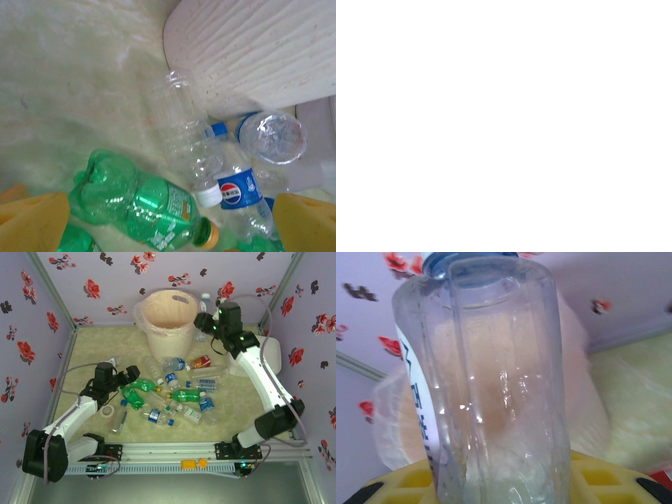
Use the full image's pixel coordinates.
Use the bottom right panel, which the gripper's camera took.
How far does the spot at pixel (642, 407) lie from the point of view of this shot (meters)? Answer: 0.383
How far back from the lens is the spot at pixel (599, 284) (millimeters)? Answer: 388
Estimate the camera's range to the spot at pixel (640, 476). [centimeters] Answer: 6.2
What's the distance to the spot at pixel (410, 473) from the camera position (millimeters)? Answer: 71
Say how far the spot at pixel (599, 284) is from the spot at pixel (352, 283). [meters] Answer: 0.518
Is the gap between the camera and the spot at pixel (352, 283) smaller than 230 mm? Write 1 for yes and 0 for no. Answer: 0
